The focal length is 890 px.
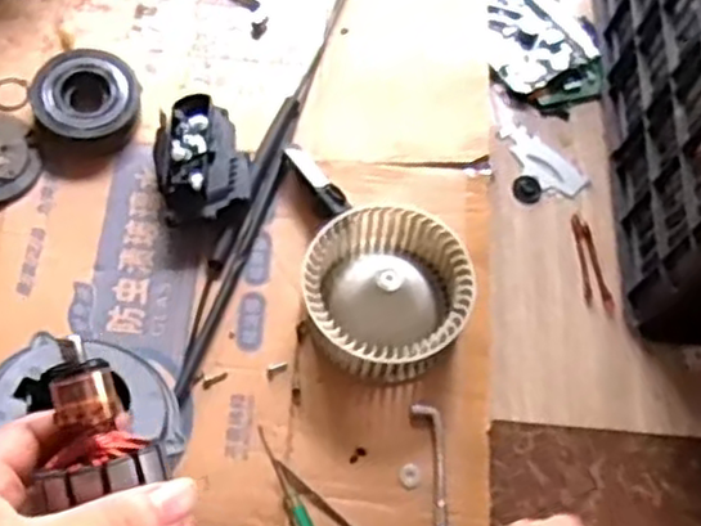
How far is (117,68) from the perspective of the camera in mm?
882

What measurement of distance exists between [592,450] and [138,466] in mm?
596

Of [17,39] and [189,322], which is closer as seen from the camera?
[189,322]

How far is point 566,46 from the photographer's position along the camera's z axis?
988 millimetres

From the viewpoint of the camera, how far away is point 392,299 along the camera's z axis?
74.8 centimetres

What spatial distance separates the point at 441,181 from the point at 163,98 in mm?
296

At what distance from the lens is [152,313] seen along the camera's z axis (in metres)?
0.81

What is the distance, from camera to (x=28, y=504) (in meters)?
0.32

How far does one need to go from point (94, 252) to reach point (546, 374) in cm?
43.9

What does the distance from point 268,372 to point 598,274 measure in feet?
1.13

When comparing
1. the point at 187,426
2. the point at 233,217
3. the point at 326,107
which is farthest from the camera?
the point at 326,107

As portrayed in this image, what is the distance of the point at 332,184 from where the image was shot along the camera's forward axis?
85.0 cm

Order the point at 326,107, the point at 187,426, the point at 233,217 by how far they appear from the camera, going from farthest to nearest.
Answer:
the point at 326,107, the point at 233,217, the point at 187,426

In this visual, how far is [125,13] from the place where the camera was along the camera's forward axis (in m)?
0.96

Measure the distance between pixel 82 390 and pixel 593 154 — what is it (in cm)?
74.7

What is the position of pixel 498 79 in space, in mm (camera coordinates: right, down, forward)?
(156, -196, 970)

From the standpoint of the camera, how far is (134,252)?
829 mm

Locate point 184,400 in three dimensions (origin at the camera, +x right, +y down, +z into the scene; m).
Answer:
(-0.145, 0.120, 0.766)

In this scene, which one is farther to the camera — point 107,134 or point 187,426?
point 107,134

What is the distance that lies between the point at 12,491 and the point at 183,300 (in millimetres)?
511

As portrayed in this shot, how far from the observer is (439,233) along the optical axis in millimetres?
787

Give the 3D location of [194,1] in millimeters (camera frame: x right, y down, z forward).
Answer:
(-173, -289, 980)

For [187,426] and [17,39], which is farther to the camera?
[17,39]
